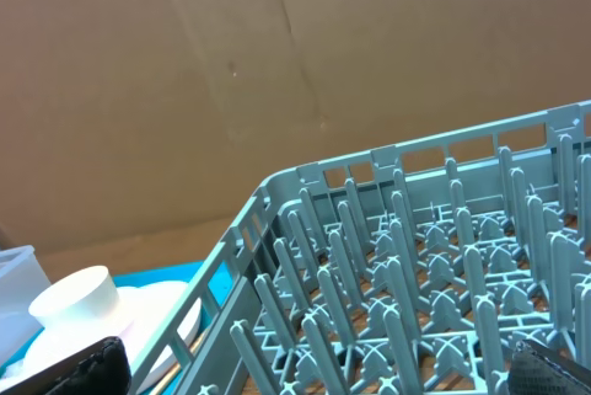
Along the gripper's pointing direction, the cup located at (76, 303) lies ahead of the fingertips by 227 mm.
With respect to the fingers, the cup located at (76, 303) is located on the left.
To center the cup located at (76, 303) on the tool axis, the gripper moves 225 mm left and 157 mm down.
